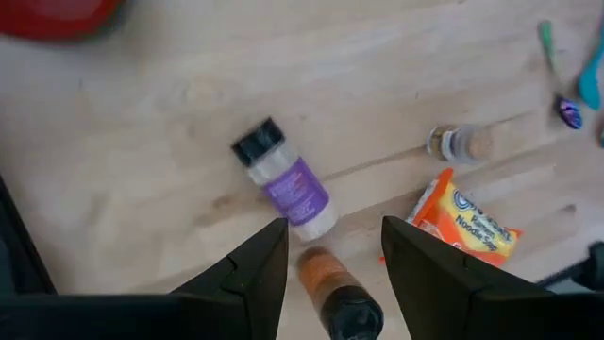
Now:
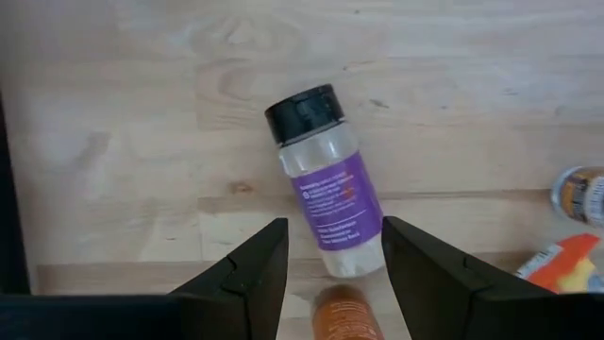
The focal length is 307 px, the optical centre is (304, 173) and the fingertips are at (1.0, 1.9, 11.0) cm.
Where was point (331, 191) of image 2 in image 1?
[290, 187]
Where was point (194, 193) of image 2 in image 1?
[188, 215]
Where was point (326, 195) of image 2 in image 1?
[287, 191]
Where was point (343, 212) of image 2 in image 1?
[301, 198]
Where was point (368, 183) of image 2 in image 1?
[311, 175]
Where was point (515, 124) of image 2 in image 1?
[393, 108]
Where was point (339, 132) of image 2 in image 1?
[285, 147]
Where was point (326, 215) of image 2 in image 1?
[290, 204]
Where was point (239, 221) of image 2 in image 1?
[227, 225]
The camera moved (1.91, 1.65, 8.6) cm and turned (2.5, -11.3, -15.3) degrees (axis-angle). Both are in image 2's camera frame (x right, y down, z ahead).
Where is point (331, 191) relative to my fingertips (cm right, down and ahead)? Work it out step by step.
In image 1: (290, 187)
Lens distortion: small
Without the rotation = (290, 187) rotated by (-2.5, 11.3, 15.3) degrees = (345, 204)
Shift in x = 345 - 331 = 14 px
Pixels from centre = 345 - 304 = 41 px
Depth = (focal length · move right - pixels from centre · move ahead) / shift = (307 · 1.91 - 41 · 8.6) / 14 = (586.37 - 352.6) / 14 = 233.77 / 14 = 16.7 cm
Right of the camera = (x - centre x) · depth / focal length = (331 - 304) · 16.7 / 307 = 1.5 cm
Down from the camera = (y - centre y) · depth / focal length = (191 - 173) · 16.7 / 307 = 1.0 cm
Offset = (right, down, depth) - fingertips = (1.5, 1.0, 16.7) - (1.0, 1.9, 11.0) = (0.5, -0.9, 5.7) cm
Between the fingers? no
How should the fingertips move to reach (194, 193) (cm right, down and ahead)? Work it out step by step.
In image 1: (188, 215)
Lens distortion: small
Without the rotation = (188, 215) rotated by (-2.5, 11.3, 15.3) degrees = (244, 203)
Shift in x = 244 - 194 = 50 px
Pixels from centre = 244 - 304 = -60 px
Depth = (focal length · move right - pixels from centre · move ahead) / shift = (307 · 1.91 - (-60) · 8.6) / 50 = (586.37 - (-516)) / 50 = 1102.37 / 50 = 22.0 cm
Right of the camera = (x - centre x) · depth / focal length = (194 - 304) · 22.0 / 307 = -7.9 cm
Down from the camera = (y - centre y) · depth / focal length = (193 - 173) · 22.0 / 307 = 1.4 cm
Offset = (right, down, depth) - fingertips = (-7.9, 1.4, 22.0) - (1.0, 1.9, 11.0) = (-8.9, -0.5, 11.0) cm
Between the fingers? no
